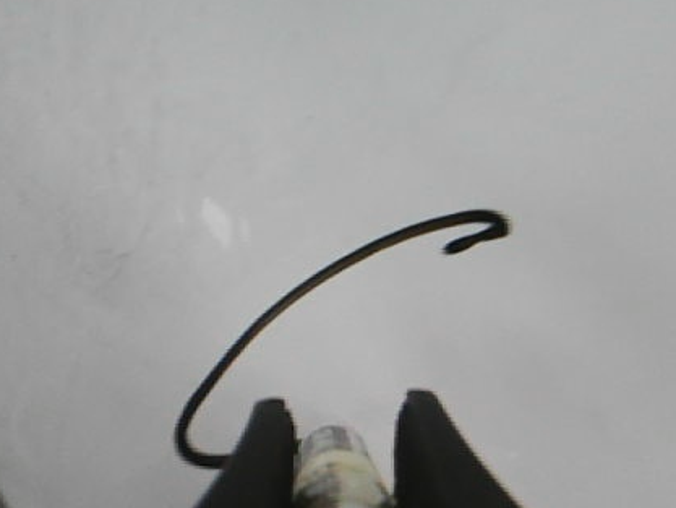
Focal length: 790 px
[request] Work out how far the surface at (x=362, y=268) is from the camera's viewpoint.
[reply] Maybe 19.5 centimetres.
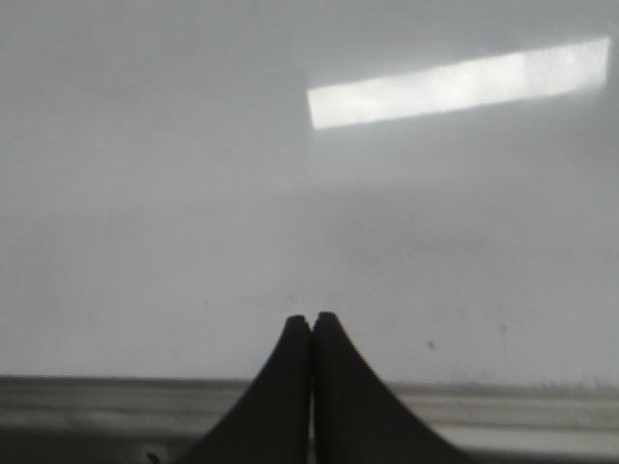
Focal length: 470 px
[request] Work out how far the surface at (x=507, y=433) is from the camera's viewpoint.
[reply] Maybe 14.4 centimetres.
